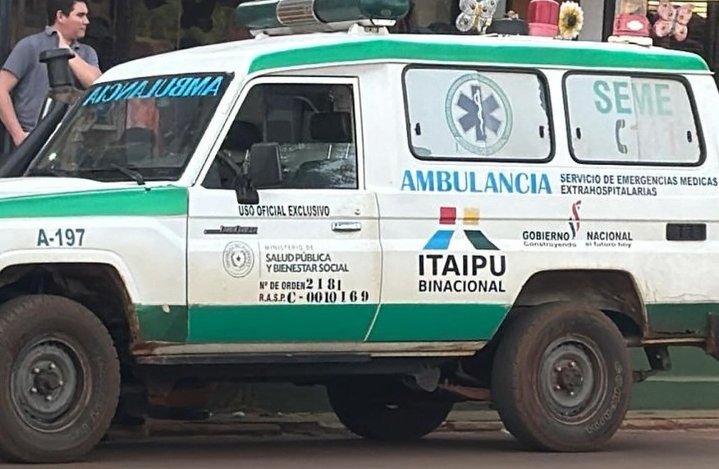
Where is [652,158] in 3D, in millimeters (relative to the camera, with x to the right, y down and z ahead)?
(1676, -436, 10398)

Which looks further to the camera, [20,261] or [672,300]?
[672,300]

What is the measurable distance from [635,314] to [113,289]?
3107 millimetres

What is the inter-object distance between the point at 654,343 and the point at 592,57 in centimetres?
169

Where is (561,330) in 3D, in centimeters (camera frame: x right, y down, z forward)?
(113, 54, 1016)

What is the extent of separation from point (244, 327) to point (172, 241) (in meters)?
0.60

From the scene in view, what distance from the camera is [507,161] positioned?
9.96 meters

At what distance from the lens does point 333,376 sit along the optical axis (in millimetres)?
10086

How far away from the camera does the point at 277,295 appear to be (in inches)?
365

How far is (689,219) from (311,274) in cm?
237

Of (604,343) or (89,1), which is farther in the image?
(89,1)

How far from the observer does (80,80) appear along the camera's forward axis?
11.7m

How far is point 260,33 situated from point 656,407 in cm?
413

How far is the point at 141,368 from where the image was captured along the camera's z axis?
9.56m

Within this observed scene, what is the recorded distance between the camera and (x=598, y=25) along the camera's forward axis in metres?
15.7

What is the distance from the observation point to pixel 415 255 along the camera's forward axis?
9617 millimetres

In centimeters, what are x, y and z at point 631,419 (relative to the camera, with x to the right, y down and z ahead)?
(188, 128, 1259)

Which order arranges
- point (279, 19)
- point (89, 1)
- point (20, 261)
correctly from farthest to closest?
point (89, 1) → point (279, 19) → point (20, 261)

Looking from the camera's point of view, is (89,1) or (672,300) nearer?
(672,300)

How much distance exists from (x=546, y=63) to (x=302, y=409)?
2934mm

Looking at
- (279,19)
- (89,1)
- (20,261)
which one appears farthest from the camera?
(89,1)

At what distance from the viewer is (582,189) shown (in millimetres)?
10094

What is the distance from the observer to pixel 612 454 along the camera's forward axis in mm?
10375
